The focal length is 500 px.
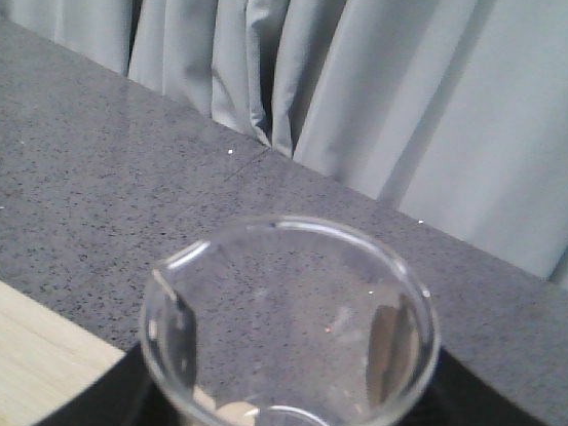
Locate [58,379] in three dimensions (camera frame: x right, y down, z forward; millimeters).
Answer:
(-114, 84, 258)

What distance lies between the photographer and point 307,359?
0.467 feet

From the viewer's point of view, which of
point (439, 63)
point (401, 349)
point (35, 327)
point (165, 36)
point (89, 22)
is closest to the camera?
point (401, 349)

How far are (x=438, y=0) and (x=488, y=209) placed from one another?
209 mm

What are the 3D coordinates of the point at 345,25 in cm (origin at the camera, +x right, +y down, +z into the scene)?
(5.9, -17.9, 47.8)

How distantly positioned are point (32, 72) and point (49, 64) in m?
0.035

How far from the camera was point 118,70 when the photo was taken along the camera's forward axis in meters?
0.623

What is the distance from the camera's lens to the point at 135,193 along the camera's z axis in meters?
0.435

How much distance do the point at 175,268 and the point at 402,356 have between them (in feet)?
0.152

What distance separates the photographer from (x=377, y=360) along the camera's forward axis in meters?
0.112

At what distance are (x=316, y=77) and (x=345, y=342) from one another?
0.426 m

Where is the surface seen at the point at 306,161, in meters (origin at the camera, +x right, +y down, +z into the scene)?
(0.026, -0.058, 0.566)

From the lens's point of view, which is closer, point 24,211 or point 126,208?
point 24,211

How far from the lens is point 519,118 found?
1.541 feet

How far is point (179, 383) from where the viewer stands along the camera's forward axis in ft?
0.268

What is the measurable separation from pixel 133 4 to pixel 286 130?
0.778 ft

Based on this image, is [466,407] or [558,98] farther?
[558,98]

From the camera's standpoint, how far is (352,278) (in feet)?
0.352

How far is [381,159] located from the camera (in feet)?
1.816

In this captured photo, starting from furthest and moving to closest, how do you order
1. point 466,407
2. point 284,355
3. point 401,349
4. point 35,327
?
point 35,327 > point 284,355 > point 401,349 > point 466,407

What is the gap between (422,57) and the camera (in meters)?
0.499

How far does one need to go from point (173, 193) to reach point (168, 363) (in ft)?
1.224

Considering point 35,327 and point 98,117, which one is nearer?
point 35,327
